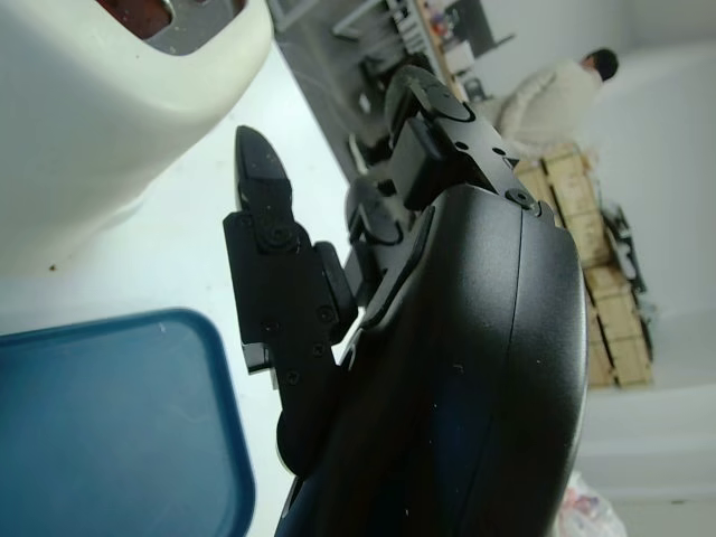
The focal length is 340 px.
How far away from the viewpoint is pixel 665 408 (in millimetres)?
3081

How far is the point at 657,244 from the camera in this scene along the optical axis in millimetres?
2926

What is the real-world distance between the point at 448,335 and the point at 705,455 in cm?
484.9

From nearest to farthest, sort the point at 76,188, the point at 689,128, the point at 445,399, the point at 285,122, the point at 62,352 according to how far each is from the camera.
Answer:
the point at 445,399
the point at 76,188
the point at 62,352
the point at 285,122
the point at 689,128

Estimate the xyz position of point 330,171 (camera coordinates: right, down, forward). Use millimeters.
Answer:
(-30, -152, 553)

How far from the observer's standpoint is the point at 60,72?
73 millimetres

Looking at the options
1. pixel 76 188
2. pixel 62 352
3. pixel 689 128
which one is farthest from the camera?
pixel 689 128

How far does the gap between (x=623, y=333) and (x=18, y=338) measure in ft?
12.828

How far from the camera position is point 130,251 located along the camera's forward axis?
24.0 centimetres

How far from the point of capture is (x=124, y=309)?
8.86 inches

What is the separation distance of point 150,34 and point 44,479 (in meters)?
0.212

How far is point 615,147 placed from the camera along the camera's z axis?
2854 mm

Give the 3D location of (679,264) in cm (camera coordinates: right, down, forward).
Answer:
(290.3, 0.3, 290.2)

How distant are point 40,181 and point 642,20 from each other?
13.082 feet

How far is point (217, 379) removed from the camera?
0.258m

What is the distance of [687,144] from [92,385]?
12.956 feet

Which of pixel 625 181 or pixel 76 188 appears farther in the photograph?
pixel 625 181

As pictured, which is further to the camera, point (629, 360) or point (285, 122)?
point (629, 360)

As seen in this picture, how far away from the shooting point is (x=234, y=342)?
0.288 metres

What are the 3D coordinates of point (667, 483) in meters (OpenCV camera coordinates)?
(3.181, 2.194, 3.224)

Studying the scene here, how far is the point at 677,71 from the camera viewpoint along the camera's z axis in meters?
2.575

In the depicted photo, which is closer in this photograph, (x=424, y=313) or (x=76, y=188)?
(x=424, y=313)

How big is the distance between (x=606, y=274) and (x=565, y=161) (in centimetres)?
104.5
